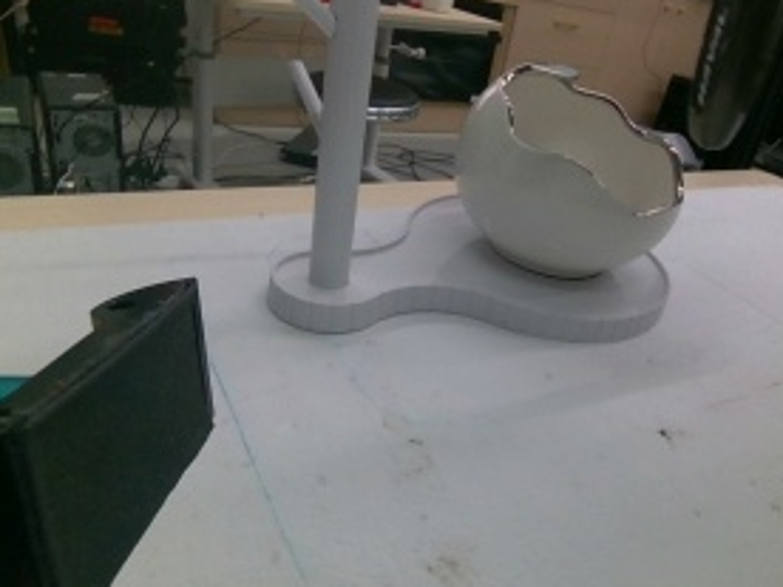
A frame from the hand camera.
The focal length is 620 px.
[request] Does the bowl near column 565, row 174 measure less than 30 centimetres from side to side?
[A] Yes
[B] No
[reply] [A] Yes
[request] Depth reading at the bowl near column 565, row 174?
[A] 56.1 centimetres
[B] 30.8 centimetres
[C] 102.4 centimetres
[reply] [B] 30.8 centimetres
